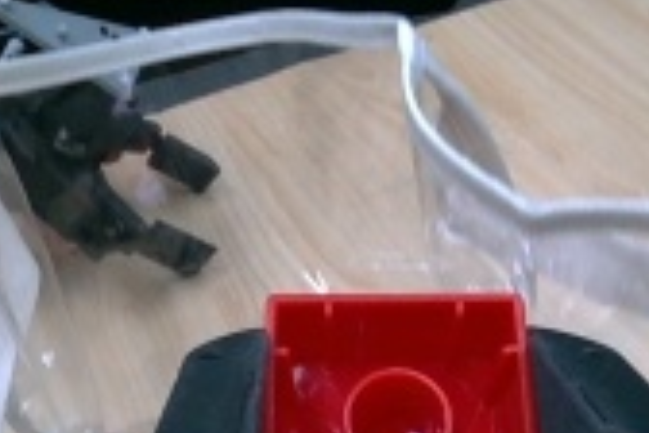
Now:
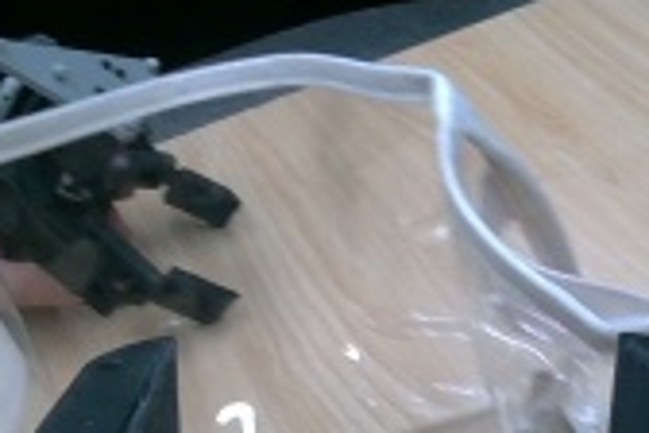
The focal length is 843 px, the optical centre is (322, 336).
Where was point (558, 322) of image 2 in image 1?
[499, 214]
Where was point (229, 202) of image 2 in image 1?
[209, 169]
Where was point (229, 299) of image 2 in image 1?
[207, 253]
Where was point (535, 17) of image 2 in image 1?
[491, 15]
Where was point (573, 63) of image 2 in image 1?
[525, 56]
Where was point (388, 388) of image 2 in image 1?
hidden
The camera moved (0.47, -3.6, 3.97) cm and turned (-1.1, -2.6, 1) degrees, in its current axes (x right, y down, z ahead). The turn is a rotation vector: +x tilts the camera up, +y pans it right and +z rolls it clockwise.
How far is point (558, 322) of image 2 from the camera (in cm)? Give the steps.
In image 1: (499, 214)
Lens distortion: small
With the camera's turn undone = (499, 214) rotated by (1.1, 2.6, -1) degrees = (538, 193)
Shift in y = 193 − 322 = -129 px
Pixels from centre = 193 − 336 = -143 px
Depth = (focal length × move down − pixels from centre × move ahead) ÷ shift = (843 × (-3.6) − (-143) × 3.97) ÷ (-129) = (-3034.8 − (-567.71)) ÷ (-129) = -2467.09 ÷ (-129) = 19.1 cm
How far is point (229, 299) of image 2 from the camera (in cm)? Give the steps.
In image 1: (207, 253)
Lens distortion: small
With the camera's turn undone = (207, 253) rotated by (1.1, 2.6, -1) degrees = (244, 239)
Shift in y = 239 − 299 = -60 px
Pixels from centre = 239 − 336 = -97 px
Depth = (focal length × move down − pixels from centre × move ahead) ÷ shift = (843 × (-3.6) − (-97) × 3.97) ÷ (-60) = (-3034.8 − (-385.09)) ÷ (-60) = -2649.71 ÷ (-60) = 44.2 cm
